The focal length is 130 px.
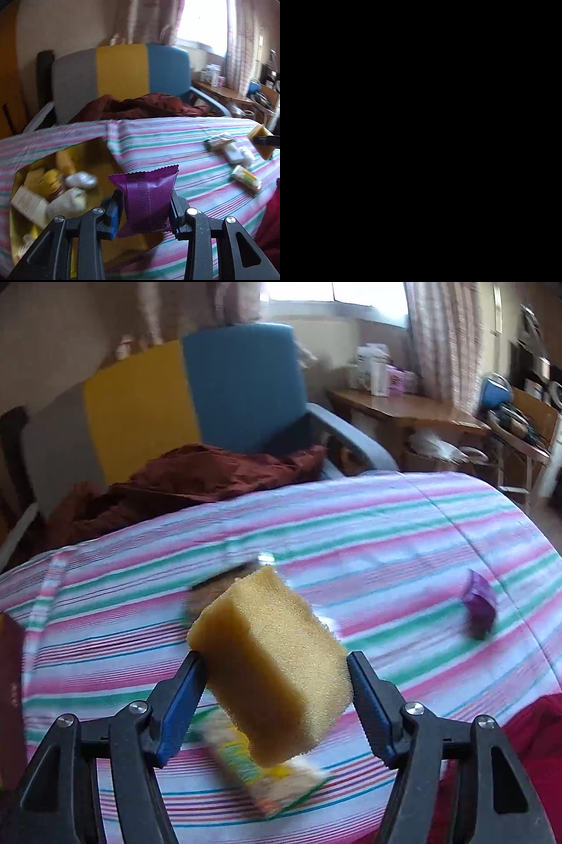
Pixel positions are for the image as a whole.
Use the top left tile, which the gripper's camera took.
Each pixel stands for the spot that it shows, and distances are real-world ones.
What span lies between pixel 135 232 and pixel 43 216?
0.213 m

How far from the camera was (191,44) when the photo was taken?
42.59 inches

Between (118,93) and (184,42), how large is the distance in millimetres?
934

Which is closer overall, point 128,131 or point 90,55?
point 128,131

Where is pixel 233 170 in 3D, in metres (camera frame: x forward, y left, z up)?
(0.291, -0.258, -0.079)

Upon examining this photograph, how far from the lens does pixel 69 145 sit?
390 mm

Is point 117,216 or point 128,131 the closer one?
point 117,216

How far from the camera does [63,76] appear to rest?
2.632 feet

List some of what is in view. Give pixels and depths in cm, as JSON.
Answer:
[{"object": "dark red garment", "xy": [145, 107], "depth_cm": 60.6}, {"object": "striped tablecloth", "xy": [166, 138], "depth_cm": 42.0}, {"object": "chair", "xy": [123, 71], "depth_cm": 87.2}]

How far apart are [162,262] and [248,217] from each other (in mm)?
215

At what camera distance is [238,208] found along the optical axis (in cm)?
20.6

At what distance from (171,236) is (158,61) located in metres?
1.054

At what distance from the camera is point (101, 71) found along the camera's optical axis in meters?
0.845

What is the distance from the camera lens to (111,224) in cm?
6.5

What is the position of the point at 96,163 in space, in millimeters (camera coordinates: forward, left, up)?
(324, 114, -60)

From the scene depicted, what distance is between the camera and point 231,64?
107.0 centimetres

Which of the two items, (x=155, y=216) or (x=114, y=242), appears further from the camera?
(x=114, y=242)

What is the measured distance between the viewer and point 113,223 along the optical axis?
67 millimetres
